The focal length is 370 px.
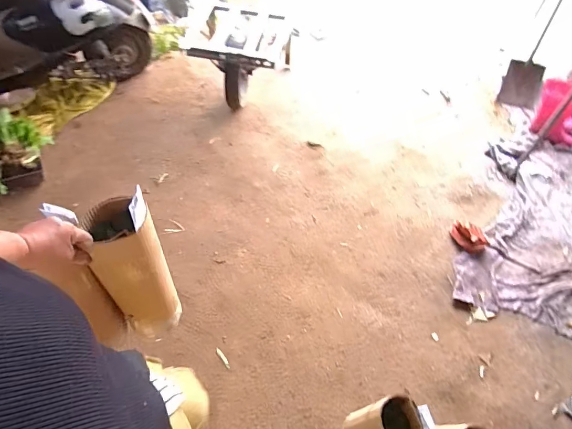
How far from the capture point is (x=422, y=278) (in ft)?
4.977

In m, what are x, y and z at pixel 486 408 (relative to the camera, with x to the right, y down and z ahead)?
(0.659, 0.640, 1.231)

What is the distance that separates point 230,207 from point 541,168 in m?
1.502

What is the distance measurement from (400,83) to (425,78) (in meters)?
0.174

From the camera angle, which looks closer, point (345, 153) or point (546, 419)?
point (546, 419)

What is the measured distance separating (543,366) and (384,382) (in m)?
0.556

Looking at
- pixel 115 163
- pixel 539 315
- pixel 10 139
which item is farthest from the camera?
pixel 115 163

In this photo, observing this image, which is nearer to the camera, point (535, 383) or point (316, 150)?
point (535, 383)

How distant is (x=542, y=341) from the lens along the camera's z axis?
4.397 ft

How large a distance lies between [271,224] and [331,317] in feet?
1.627

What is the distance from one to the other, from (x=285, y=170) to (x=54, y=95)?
1317 mm

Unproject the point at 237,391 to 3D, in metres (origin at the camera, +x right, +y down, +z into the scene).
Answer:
(-0.162, 0.593, 1.252)

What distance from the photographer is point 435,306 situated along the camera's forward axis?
4.814 ft

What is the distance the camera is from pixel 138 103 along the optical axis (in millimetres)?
2083

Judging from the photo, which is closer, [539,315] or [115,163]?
[539,315]

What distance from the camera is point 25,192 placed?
165.2 centimetres

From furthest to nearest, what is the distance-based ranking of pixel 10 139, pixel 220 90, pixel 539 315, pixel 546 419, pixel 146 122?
pixel 220 90, pixel 146 122, pixel 10 139, pixel 539 315, pixel 546 419

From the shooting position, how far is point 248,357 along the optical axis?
1.312m

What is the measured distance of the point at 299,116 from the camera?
2.113m

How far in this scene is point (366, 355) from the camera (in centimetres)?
132.5

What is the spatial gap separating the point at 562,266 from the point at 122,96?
7.451ft

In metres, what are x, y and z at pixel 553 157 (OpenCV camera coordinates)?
(1.345, -0.289, 1.882)

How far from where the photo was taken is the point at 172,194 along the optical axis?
174.7cm
